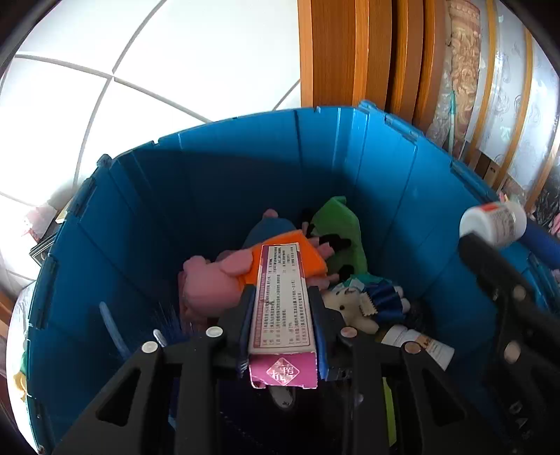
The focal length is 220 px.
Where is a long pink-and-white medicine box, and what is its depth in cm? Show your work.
Position in the image: (281, 308)
Edge pixels: (252, 315), (311, 315)
Size in the image = 311 - 252 = 59 px
True size: about 2.7 cm
Depth = focal length * true size / size in the image = 220 * 2.7 / 59 = 10.1 cm
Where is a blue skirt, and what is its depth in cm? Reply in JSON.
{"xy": [390, 302], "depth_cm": 19.7}
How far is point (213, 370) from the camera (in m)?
0.058
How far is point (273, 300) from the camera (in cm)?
10.5
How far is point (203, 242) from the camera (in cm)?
36.5
